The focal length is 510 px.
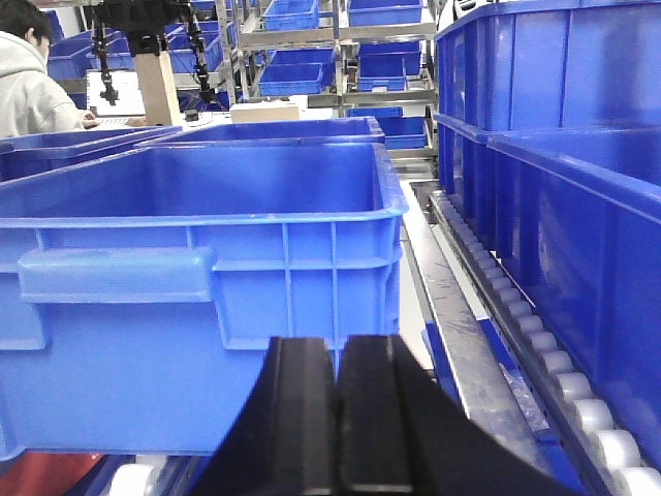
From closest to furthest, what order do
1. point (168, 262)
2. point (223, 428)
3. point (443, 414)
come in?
point (443, 414), point (168, 262), point (223, 428)

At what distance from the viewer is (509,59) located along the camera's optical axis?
2.168ft

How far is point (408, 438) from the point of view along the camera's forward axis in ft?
0.264

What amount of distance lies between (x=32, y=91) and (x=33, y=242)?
122.1 centimetres

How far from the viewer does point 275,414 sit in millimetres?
85

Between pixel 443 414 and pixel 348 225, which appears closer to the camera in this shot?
pixel 443 414

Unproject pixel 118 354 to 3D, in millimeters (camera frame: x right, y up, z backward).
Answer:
(-127, -75, -310)

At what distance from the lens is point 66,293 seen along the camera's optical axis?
275mm

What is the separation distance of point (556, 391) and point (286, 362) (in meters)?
0.384

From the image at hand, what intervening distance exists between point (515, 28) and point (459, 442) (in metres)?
0.673

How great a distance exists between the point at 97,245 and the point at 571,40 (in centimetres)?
62.6

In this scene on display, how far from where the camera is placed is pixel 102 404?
0.326 m

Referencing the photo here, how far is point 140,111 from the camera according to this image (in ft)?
5.218

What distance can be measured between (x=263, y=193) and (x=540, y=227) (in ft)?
1.127

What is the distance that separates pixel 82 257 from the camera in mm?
271

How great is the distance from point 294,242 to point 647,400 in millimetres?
248

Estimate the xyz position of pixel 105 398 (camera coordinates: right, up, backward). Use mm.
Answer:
(-140, -105, -323)

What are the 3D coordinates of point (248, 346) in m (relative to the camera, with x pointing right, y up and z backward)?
(-0.047, -0.067, -0.295)

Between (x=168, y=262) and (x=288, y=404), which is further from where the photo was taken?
(x=168, y=262)

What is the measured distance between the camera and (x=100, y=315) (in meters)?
0.298

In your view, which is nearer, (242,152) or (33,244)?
(33,244)

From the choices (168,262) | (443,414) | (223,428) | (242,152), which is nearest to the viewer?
(443,414)

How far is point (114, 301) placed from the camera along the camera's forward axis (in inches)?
10.80
